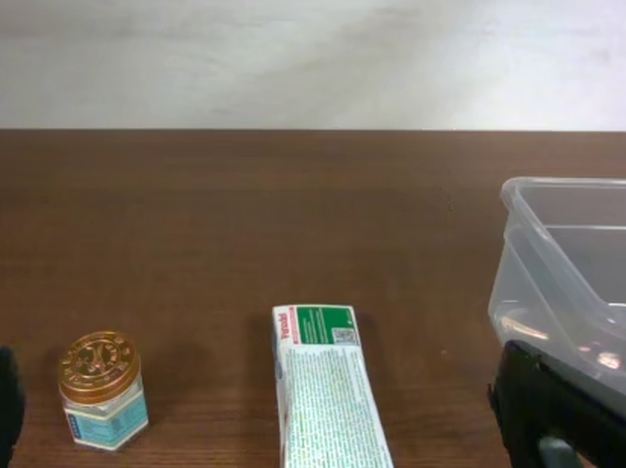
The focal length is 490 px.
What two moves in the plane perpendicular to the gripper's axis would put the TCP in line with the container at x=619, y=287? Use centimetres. 25.3 centimetres right, 13.7 centimetres down
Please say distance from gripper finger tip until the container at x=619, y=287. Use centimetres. 35.7 centimetres
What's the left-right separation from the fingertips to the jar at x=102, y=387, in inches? 3.0 inches left
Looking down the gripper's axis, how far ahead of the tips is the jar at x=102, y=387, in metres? 0.102 metres
